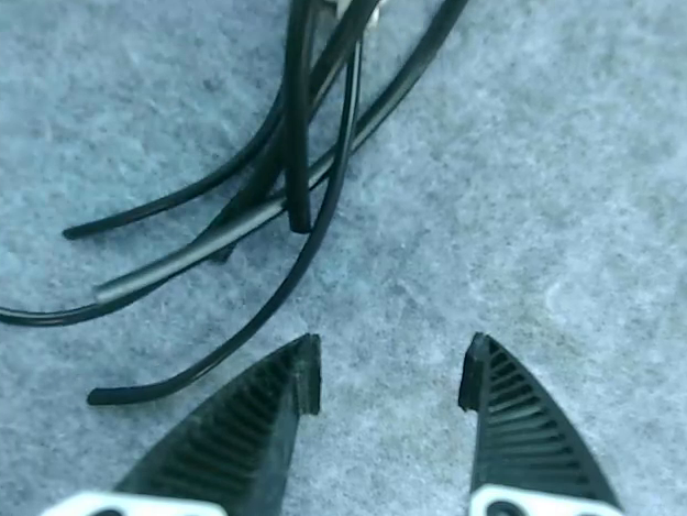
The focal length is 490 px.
i need the depth for the surface at (345, 202)
A: 4 cm
B: 2 cm
C: 13 cm
D: 7 cm
C

Estimate how far the surface at (345, 202) lies from the surface at (272, 161) in the physical scene.
A: 4 cm
B: 8 cm
C: 2 cm
D: 14 cm
C

Can you tell how far the surface at (460, 138) is from the camera?
A: 26 cm
B: 13 cm
B

In this picture, how far from the camera is the surface at (270, 102)?
A: 3 cm
B: 13 cm
C: 7 cm
B

Estimate how far from the lens the surface at (214, 194) is.
A: 13 cm
B: 8 cm
A

What's the range from the camera to the surface at (551, 55)?
A: 22 cm
B: 13 cm
B

i need the depth for the surface at (265, 282)
A: 9 cm
B: 14 cm
B

